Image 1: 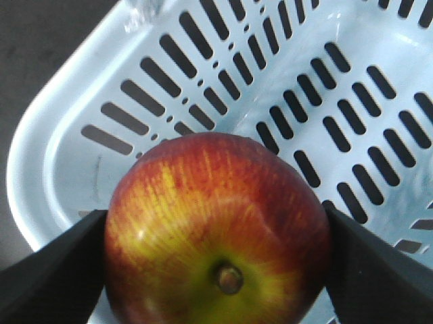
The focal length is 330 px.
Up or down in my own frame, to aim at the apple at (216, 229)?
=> Up.
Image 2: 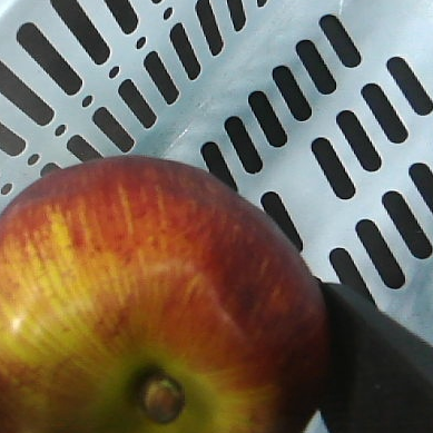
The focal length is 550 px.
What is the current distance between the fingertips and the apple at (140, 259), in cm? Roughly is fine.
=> That's about 4 cm.
